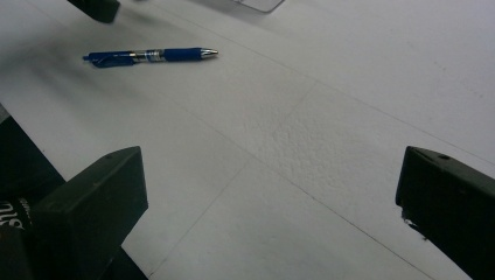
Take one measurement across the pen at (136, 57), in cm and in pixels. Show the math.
True size ≈ 14.0 cm
Endpoints: (87, 60), (216, 53)
Size in the image = sqrt((216 - 87)^2 + (60 - 53)^2) = 129 px
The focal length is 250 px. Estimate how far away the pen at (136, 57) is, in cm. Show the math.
Distance from the camera = focal length * true size / size in the image = 250 * 14.0 / 129 = 27.1 cm
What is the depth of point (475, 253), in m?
0.065
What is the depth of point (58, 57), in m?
0.288
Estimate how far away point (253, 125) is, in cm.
21.2
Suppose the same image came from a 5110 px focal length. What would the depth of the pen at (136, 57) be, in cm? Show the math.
Distance from the camera = focal length * true size / size in the image = 5110 * 14.0 / 129 = 554.6 cm
